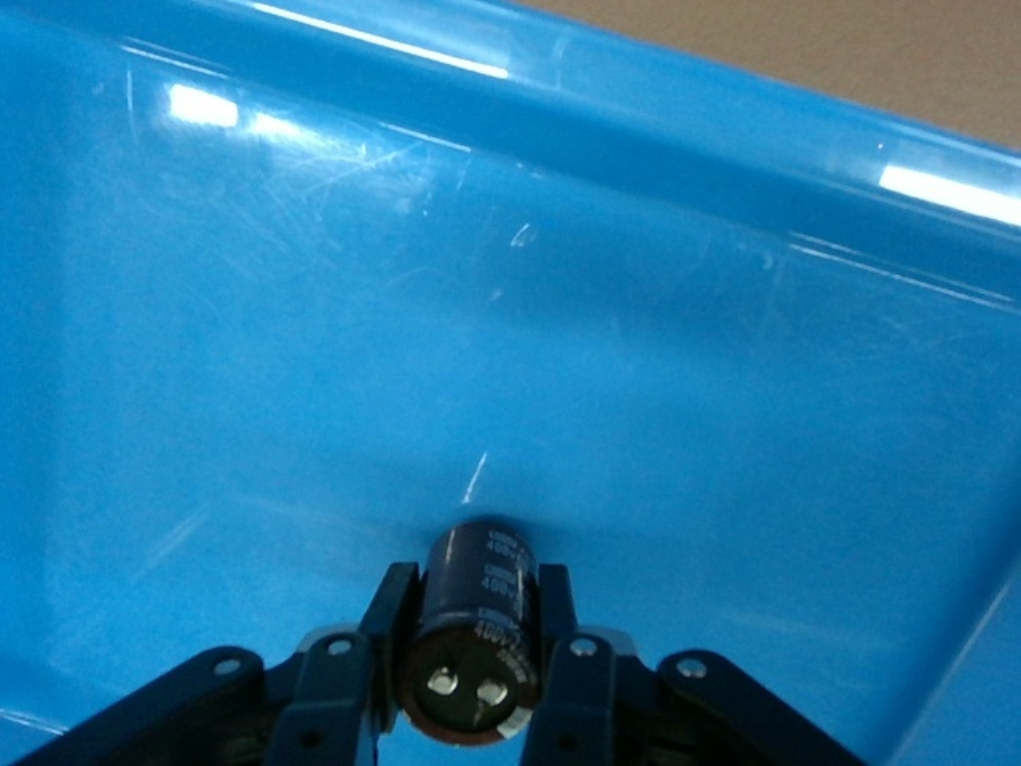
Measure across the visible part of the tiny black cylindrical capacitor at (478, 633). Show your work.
True span: about 2.6 cm
Endpoints: (419, 617), (540, 651)
Apparent span = sqrt((540 - 419)^2 + (651 - 617)^2) = 126 px
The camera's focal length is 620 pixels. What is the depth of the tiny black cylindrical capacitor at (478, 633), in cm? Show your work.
Depth = focal length * true span / apparent span = 620 * 2.6 / 126 = 12.8 cm
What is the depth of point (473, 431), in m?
0.161
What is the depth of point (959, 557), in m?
0.161
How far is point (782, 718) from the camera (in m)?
0.097
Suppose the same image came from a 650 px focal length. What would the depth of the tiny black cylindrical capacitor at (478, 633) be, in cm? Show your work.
Depth = focal length * true span / apparent span = 650 * 2.6 / 126 = 13.4 cm
